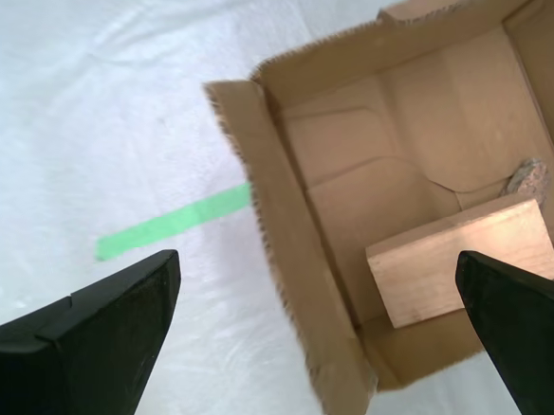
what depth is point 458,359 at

0.215 m

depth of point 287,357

0.320 m

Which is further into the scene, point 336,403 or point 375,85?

Point 375,85

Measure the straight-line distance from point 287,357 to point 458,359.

0.148 m

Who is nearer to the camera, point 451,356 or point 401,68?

Point 451,356

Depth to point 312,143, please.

0.313 m

